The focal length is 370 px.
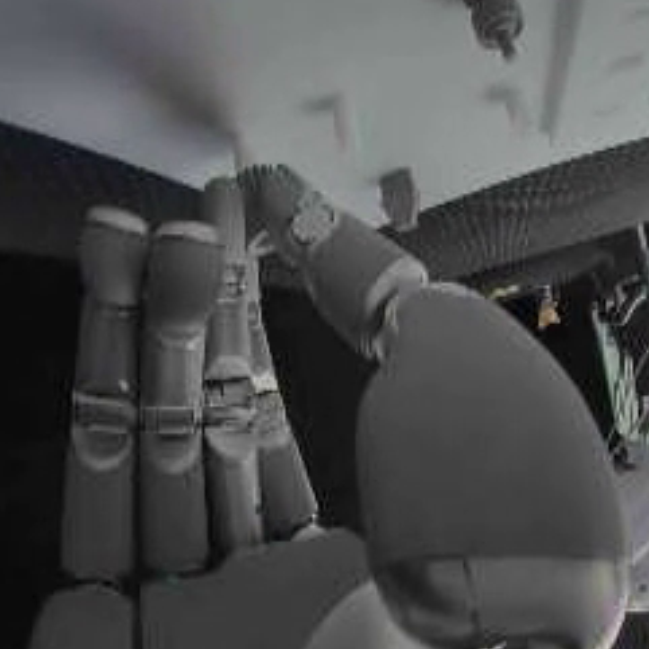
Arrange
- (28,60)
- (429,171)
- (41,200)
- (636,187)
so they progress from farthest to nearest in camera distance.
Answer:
(636,187)
(429,171)
(41,200)
(28,60)

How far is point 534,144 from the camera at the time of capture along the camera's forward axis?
0.583 ft

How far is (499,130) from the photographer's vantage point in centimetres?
16.1

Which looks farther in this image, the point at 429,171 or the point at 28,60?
the point at 429,171

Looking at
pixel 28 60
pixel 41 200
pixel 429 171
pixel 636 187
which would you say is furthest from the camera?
pixel 636 187

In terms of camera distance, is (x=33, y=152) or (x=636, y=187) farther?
(x=636, y=187)

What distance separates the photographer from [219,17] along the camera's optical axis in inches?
3.20

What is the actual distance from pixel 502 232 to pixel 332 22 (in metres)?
0.364

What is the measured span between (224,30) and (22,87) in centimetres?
6.3

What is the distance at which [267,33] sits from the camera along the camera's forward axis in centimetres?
9.0

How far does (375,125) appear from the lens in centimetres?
14.6

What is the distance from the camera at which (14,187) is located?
12.0 centimetres

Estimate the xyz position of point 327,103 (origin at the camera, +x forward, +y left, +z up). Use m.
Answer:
(0.127, -0.001, 0.066)

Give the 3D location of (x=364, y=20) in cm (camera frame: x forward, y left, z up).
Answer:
(9.2, -1.2, 7.1)

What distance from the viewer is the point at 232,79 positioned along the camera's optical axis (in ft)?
0.344

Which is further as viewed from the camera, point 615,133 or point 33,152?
point 615,133

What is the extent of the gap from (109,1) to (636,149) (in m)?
0.316

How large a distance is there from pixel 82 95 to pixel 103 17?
2.9 cm

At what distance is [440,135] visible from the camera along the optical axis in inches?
6.38

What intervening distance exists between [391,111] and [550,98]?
0.074 m

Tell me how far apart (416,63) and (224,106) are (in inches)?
2.67

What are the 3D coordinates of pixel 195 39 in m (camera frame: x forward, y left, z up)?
(0.086, 0.036, 0.064)

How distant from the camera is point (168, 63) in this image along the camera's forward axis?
9.1 centimetres
